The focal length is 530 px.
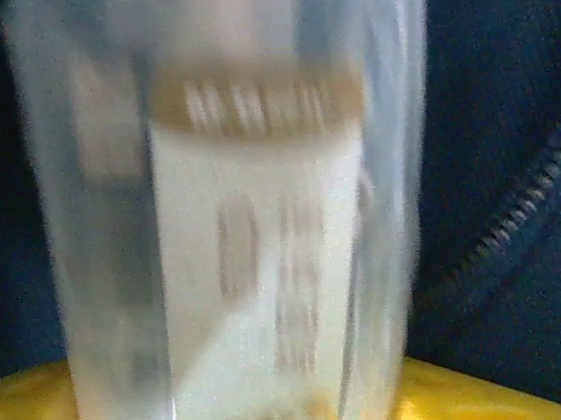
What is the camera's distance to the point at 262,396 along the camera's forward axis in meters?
0.08

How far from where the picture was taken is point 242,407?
0.260 feet

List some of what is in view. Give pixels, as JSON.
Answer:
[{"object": "clear plastic case", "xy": [219, 195]}]

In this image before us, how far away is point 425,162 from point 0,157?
0.261ft

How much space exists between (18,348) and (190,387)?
49 millimetres

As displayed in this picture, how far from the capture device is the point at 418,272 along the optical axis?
106 millimetres

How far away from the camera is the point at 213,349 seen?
77 mm

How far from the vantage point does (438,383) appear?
0.271ft

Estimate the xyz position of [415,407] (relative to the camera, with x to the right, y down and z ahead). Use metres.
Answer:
(0.018, 0.027, 0.076)

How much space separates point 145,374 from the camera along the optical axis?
79 mm

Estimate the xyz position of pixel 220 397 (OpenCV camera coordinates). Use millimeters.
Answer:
(-9, 27, 79)

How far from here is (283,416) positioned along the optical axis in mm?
81

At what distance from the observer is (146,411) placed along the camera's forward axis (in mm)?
79
